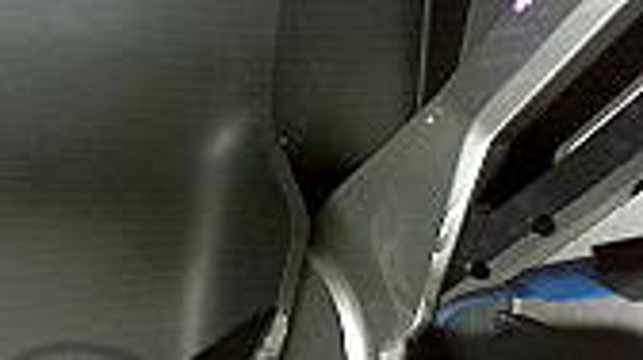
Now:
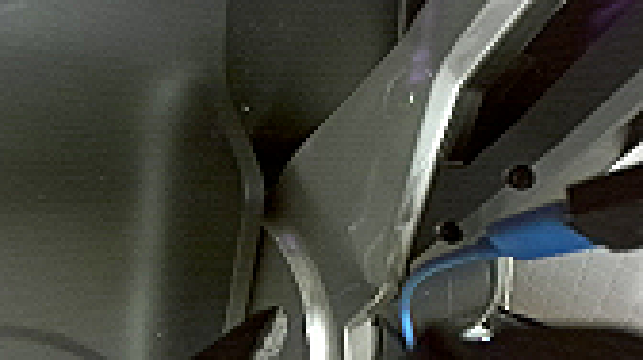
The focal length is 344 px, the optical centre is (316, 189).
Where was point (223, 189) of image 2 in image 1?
[271, 221]
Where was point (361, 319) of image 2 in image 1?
[397, 344]
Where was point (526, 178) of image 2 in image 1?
[548, 225]
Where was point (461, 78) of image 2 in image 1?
[491, 133]
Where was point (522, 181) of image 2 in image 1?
[544, 228]
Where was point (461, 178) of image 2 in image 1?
[488, 222]
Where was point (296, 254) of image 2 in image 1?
[334, 277]
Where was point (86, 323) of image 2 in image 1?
[145, 338]
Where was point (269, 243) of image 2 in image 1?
[310, 270]
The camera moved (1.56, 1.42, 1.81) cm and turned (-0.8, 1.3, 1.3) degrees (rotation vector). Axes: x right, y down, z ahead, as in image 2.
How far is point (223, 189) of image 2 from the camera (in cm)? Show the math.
Same point in image 1: (271, 221)
Lens distortion: small
Without the rotation = (271, 221) rotated by (0.8, -1.3, -1.3) degrees = (264, 217)
Disparity in x = 264 - 223 = 41 px
Pixels from centre = 264 - 316 = -52 px
Depth = (focal length * move right - pixels from centre * move ahead) / disparity = (344 * 1.56 - (-52) * 1.81) / 41 = (536.64 - (-94.12)) / 41 = 630.76 / 41 = 15.4 cm
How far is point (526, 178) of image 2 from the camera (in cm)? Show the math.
Same point in image 1: (548, 225)
Lens distortion: small
Without the rotation = (548, 225) rotated by (0.8, -1.3, -1.3) degrees = (537, 215)
Disparity in y = 215 - 178 = 37 px
Pixels from centre = 215 - 189 = 26 px
Depth = (focal length * move down - pixels from centre * move ahead) / disparity = (344 * 1.42 - 26 * 1.81) / 37 = (488.48 - 47.06) / 37 = 441.42 / 37 = 11.9 cm
